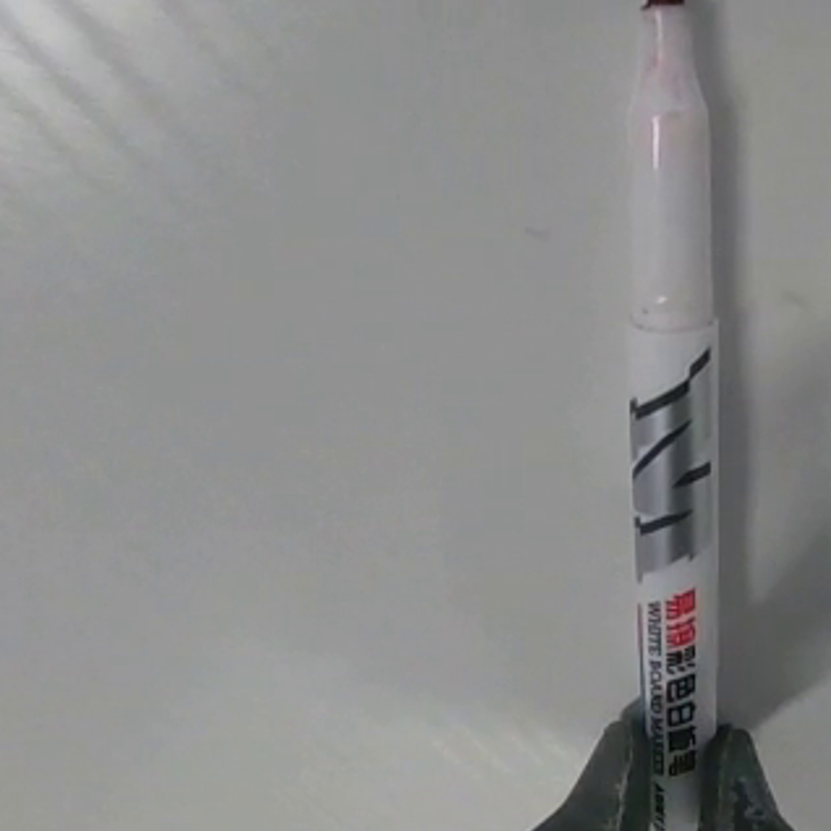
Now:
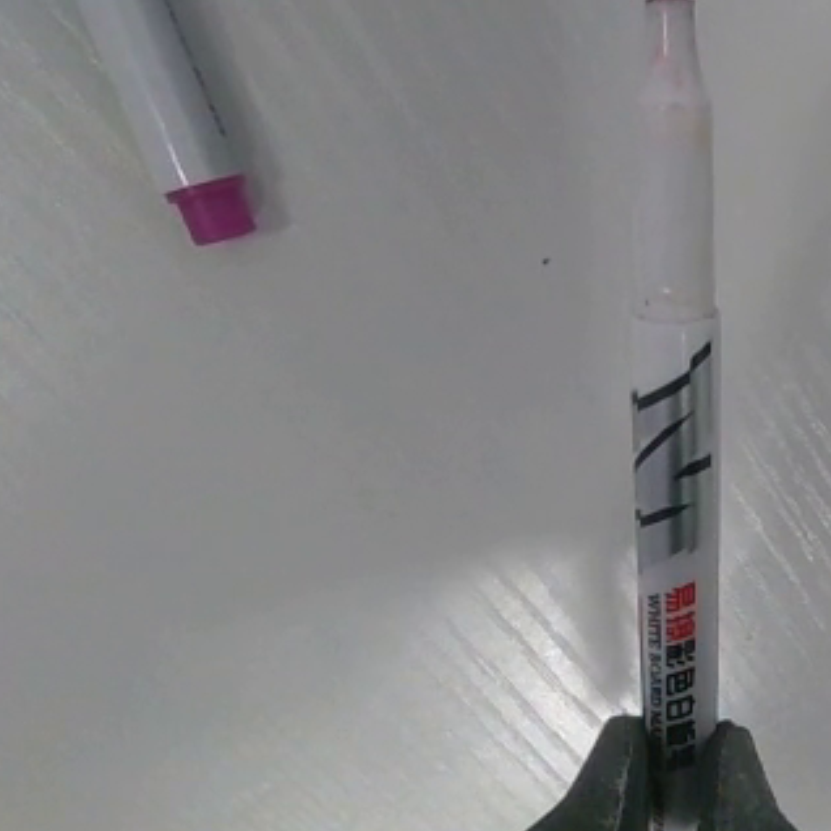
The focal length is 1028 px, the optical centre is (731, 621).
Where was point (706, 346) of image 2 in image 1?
moved
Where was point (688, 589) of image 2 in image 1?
moved
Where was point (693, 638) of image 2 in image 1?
moved
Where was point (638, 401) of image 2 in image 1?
moved
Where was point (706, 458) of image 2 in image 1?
moved
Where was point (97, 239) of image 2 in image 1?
out of view
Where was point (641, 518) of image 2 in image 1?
moved
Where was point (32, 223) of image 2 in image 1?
out of view
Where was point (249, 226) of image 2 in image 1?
out of view
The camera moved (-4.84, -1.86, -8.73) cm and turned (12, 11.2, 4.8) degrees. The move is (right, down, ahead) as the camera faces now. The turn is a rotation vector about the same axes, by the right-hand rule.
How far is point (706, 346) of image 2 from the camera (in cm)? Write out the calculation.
Same point in image 1: it moved, so can't triangulate
Estimated depth: about 10.9 cm
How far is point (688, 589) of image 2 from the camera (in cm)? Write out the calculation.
Same point in image 1: it moved, so can't triangulate
Estimated depth: about 12.2 cm
